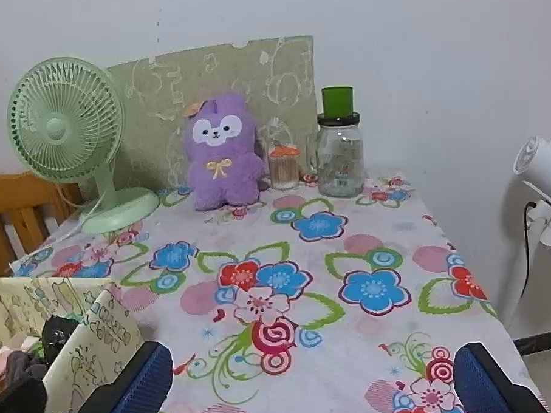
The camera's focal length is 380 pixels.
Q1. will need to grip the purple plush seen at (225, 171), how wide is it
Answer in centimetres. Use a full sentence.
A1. To fit around the purple plush seen at (225, 171), the fingers should spread 12.1 cm.

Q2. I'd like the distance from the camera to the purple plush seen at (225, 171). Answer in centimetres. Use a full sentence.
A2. In camera coordinates, the purple plush seen at (225, 171) has a depth of 62.0 cm.

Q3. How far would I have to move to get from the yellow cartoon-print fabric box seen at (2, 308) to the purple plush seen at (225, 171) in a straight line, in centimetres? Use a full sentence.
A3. The actual distance between the yellow cartoon-print fabric box seen at (2, 308) and the purple plush seen at (225, 171) is close to 41.7 cm.

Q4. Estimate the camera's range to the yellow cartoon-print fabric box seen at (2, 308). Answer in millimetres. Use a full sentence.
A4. Seen from the camera, the yellow cartoon-print fabric box seen at (2, 308) lies at a depth of 315 mm.

